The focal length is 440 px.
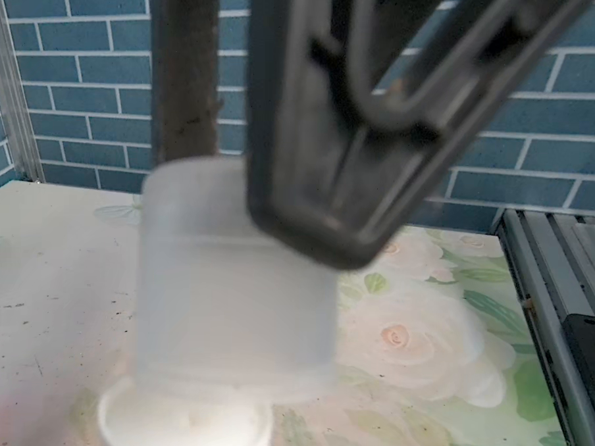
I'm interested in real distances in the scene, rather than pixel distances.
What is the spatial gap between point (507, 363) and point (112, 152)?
59.3 cm

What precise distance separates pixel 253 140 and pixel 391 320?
42.5 centimetres

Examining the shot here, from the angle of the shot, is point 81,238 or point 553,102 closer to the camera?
point 81,238

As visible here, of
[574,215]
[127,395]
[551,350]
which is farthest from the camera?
[574,215]

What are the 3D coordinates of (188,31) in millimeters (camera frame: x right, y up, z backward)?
(-17, 27, -70)

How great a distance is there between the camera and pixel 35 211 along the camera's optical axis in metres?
0.578

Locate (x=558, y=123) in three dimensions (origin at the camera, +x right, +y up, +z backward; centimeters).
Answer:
(27.1, 9.4, -61.2)

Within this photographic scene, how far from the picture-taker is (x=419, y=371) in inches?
15.62

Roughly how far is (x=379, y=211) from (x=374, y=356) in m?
0.373

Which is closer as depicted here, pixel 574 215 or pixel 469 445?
pixel 469 445

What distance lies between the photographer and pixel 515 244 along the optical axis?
60.0 cm

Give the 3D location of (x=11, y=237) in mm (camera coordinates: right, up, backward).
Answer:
(-374, -13, -513)

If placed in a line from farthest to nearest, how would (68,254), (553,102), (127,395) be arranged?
(553,102) → (68,254) → (127,395)

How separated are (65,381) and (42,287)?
0.149m

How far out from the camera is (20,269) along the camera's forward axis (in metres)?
0.459

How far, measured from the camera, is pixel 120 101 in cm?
66.3

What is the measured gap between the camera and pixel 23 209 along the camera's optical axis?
58.0 cm

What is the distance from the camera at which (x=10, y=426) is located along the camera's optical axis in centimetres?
28.3

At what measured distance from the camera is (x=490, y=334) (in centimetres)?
44.9

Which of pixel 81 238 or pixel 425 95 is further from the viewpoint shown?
pixel 81 238

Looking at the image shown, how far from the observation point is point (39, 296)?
0.419 metres

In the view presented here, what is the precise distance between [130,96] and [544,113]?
517 millimetres
